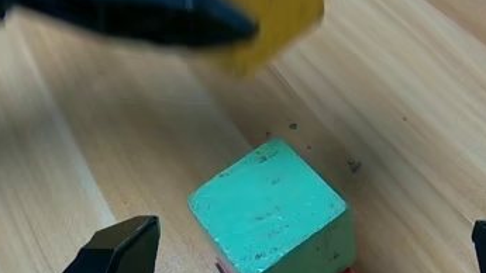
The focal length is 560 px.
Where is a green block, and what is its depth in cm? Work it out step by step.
Position in the image: (279, 224)
Edge pixels: (227, 262), (330, 188)
Size in the image = sqrt((330 - 227)**2 + (262 - 188)**2) = 127 px
Actual size ~ 4.1 cm
Distance = focal length * actual size / size in the image = 560 * 4.1 / 127 = 18.1 cm
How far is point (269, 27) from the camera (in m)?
0.172
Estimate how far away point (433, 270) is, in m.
0.242
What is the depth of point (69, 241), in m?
0.284
